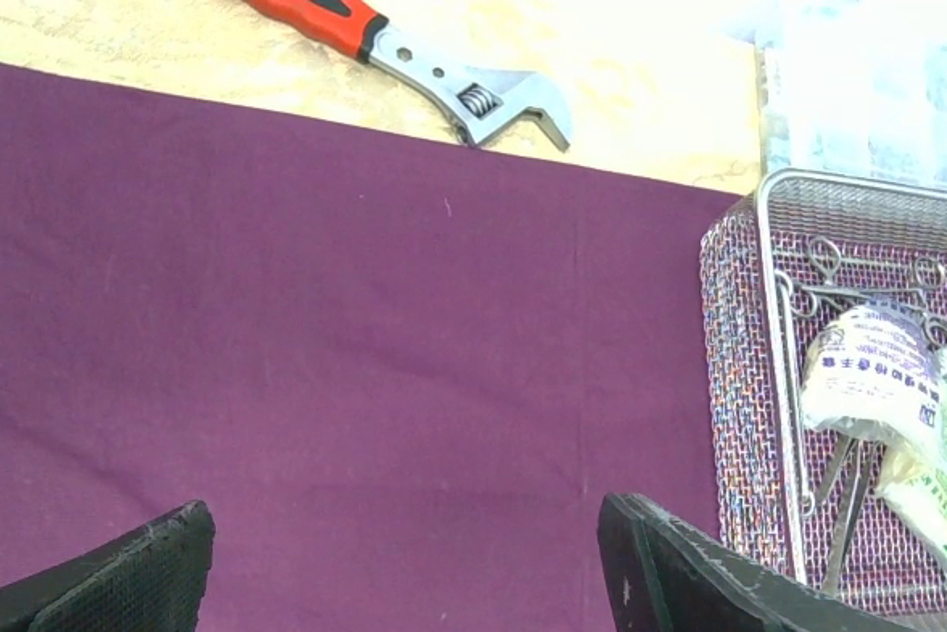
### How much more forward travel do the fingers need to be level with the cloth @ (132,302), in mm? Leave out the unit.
169

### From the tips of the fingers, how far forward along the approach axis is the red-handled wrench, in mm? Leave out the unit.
301

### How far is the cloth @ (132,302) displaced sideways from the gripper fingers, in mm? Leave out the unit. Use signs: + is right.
-144

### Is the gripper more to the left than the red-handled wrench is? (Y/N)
Y

